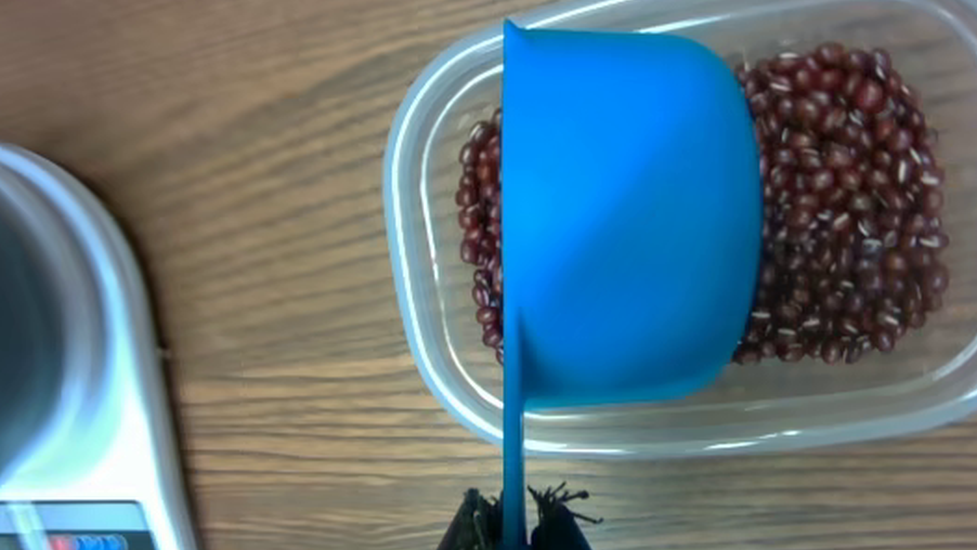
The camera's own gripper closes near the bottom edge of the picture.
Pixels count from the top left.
[request] So how far away from us is the bowl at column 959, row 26 in this picture, in cm? Roughly is fine.
[reply] 14
[request] Left or right of the claw is the bowl?
[reply] right
